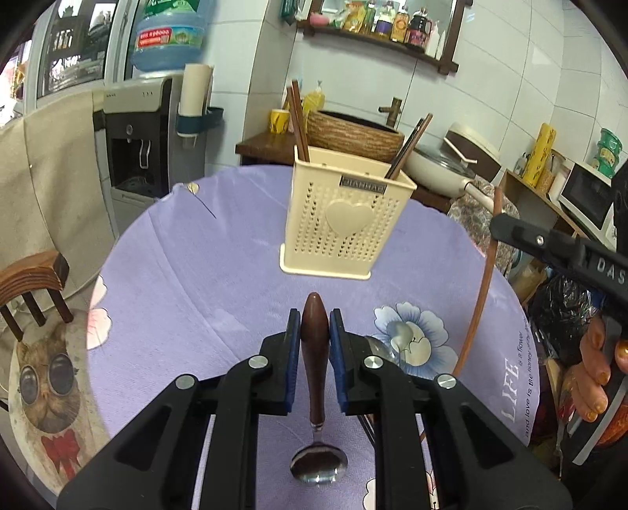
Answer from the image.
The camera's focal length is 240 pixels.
Q1. Compare the depth of the round table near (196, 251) and the pan. Which is farther?
A1. the pan

Q2. The cream perforated utensil holder — how wide is it in reality? Roughly is fine. Say it as you would aloud.
A2. thirteen centimetres

Q3. Between the spoon and the cream perforated utensil holder, which is further from where the shot was taken?
A3. the cream perforated utensil holder

Q4. For the log: distance between the cream perforated utensil holder near (345, 227) and the spoon near (314, 353)? Roughly is fine. Say it as you would aloud.
A4. nineteen centimetres

